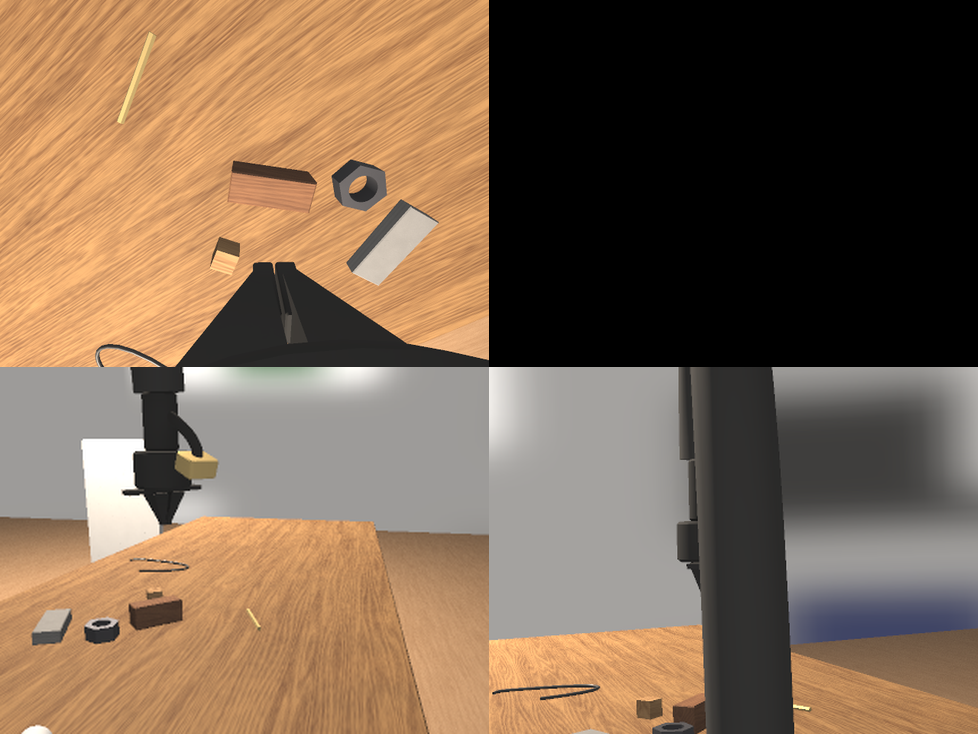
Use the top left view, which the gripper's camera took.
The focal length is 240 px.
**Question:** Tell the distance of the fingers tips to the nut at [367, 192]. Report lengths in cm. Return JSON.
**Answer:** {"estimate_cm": 17.1}

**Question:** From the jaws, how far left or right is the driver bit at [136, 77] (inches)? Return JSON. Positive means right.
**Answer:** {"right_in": -3.7}

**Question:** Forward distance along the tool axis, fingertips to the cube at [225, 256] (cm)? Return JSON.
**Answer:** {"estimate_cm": 12.5}

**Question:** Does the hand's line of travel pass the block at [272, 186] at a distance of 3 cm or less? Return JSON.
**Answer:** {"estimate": true}

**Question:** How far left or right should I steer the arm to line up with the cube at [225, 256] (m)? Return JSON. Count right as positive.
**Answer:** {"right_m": -0.027}

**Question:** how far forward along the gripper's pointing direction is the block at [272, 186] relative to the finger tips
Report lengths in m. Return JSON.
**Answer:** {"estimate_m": 0.112}

